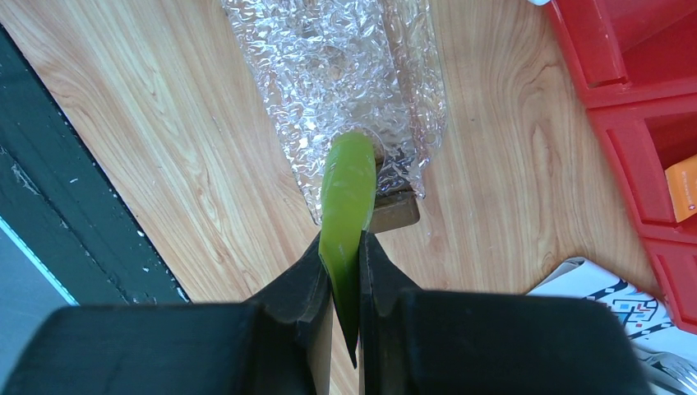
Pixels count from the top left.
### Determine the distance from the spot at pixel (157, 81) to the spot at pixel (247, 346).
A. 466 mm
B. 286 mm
B.

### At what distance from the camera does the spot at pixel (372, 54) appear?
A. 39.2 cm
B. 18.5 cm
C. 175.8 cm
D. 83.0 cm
B.

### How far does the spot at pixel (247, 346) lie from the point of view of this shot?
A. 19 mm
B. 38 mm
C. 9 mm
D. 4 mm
B.

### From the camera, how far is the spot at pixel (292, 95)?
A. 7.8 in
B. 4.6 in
A.

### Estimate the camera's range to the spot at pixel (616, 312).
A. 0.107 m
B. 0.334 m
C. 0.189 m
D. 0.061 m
B.

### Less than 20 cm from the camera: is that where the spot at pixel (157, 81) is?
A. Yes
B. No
B.

